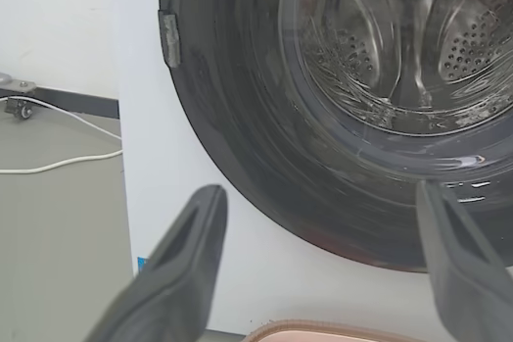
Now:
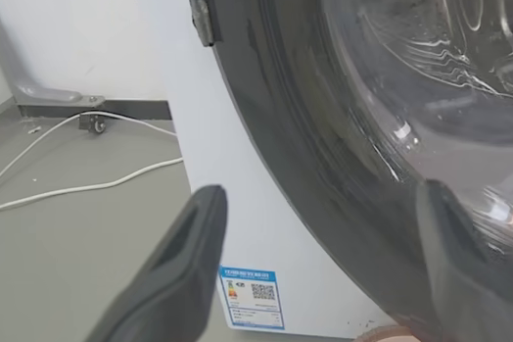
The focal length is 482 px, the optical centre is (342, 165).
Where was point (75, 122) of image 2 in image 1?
[2, 105]
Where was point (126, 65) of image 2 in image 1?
[65, 57]
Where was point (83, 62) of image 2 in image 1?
[20, 47]
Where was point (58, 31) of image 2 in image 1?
out of view
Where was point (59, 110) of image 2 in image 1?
out of view
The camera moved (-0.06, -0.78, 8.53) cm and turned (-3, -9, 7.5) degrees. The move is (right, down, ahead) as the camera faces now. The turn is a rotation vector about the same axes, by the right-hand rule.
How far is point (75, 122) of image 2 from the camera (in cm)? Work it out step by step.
Match in image 1: (2, 105)
Lens distortion: too large to triangulate
Depth by eye ≈ 114.8 cm
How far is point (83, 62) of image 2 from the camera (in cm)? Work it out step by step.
Match in image 1: (20, 47)
Lens distortion: too large to triangulate
Depth by eye ≈ 110.1 cm
